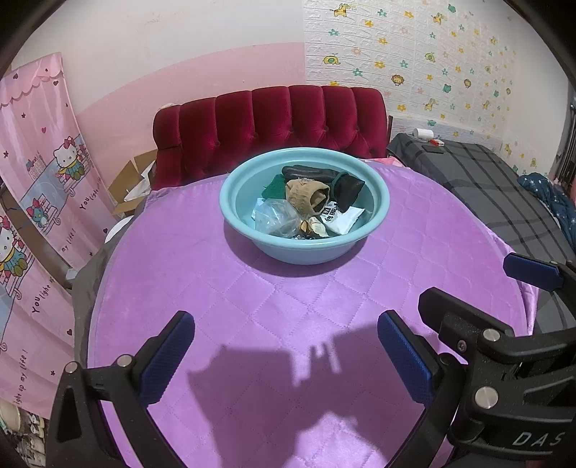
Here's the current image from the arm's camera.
How far from the camera would you say pixel (x=287, y=278) is?
=> ~13.4 inches
what is distance of pixel (x=174, y=413) to the camera
=> ~8.1 inches
Say which is more distant from the camera: pixel (x=314, y=355) or pixel (x=458, y=164).
=> pixel (x=458, y=164)
Please compare pixel (x=314, y=360) and pixel (x=373, y=205) and say which is nearer to the camera.
=> pixel (x=314, y=360)
Give me the range from the camera to pixel (x=405, y=295).
=> ~11.8 inches
Judging from the image, how far is pixel (x=174, y=413) from pixel (x=373, y=205)?
=> ~16.8 inches
Give me the direct distance from pixel (x=287, y=278) to pixel (x=405, y=295).
=> ~7.4 inches
